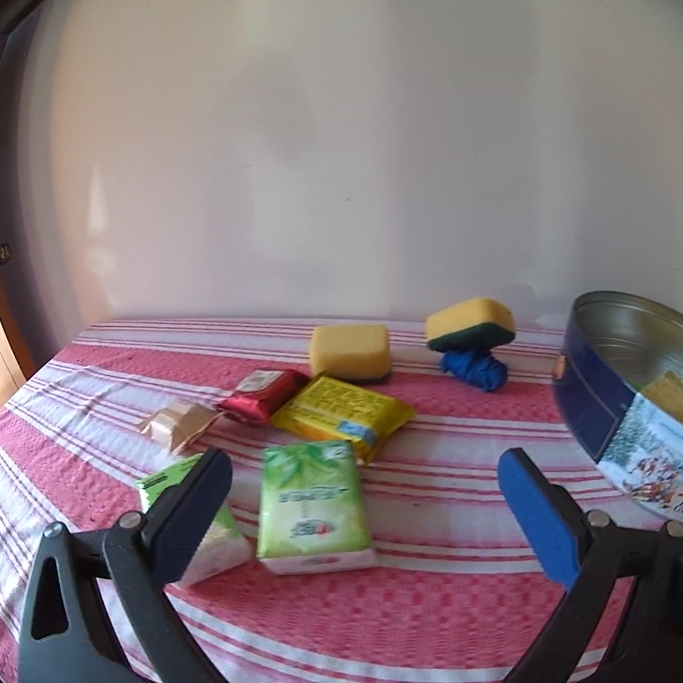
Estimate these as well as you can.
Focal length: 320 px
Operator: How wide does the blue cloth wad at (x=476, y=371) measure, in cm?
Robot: about 2.9 centimetres
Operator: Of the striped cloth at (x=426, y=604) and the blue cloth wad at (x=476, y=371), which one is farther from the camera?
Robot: the blue cloth wad
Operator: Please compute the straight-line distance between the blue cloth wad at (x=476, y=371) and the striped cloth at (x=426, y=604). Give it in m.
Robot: about 0.172 metres
